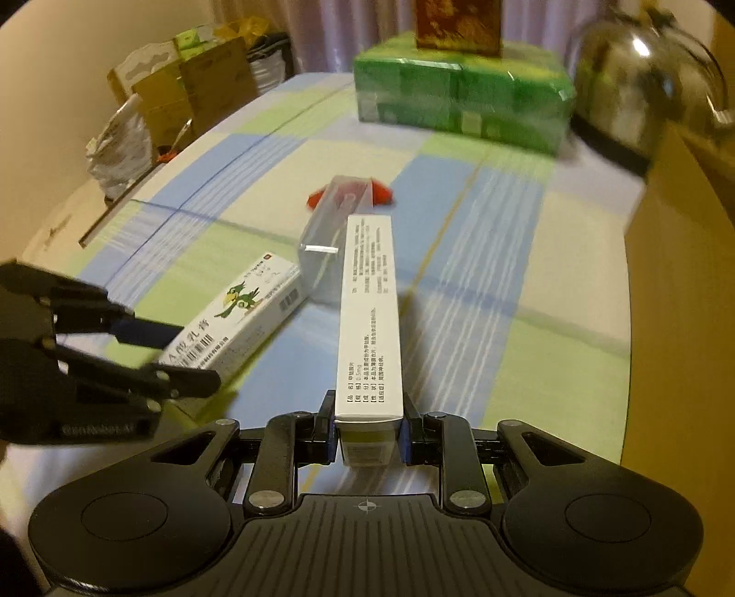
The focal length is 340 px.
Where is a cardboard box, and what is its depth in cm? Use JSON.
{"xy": [368, 407], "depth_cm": 10.5}
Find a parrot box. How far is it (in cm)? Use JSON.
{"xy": [223, 336], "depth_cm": 19.7}
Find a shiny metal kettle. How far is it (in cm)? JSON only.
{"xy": [616, 115], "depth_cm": 28.8}
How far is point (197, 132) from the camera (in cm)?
92.0
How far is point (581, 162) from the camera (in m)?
0.326
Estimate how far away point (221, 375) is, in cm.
20.1
